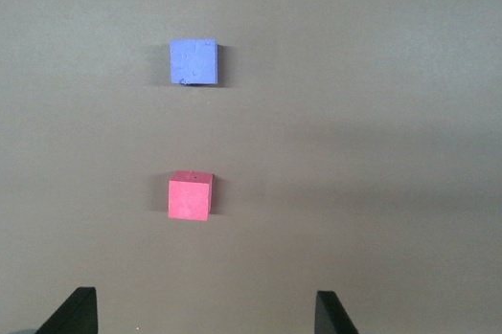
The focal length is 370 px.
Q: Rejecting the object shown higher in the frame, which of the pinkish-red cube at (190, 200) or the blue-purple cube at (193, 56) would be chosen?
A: the pinkish-red cube
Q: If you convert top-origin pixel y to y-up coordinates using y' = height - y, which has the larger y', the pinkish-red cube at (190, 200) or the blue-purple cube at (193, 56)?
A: the blue-purple cube
